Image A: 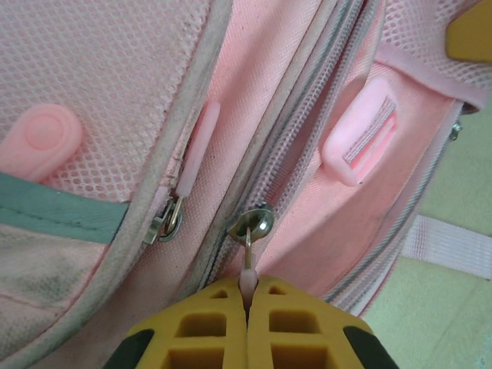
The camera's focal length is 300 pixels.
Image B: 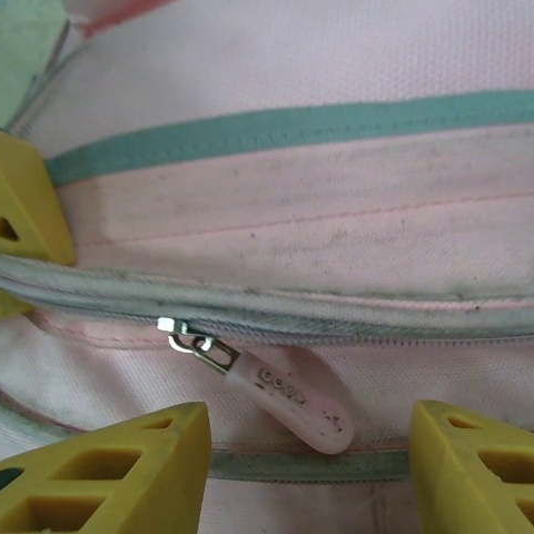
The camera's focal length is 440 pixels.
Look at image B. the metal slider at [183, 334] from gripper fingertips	37 mm
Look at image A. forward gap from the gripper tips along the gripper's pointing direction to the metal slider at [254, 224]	8 mm
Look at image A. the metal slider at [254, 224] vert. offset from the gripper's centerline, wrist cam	up by 21 mm
